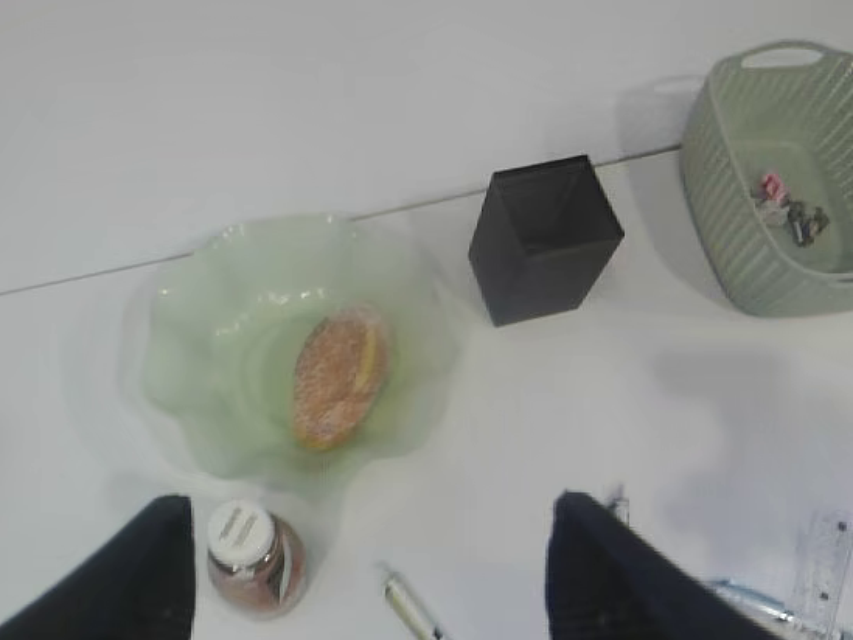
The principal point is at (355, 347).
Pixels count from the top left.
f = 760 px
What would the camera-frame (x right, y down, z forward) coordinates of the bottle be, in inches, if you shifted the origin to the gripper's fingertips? -2.0, 3.1, 10.4
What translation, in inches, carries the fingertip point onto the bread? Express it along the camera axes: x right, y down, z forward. -0.4, -0.9, 15.6
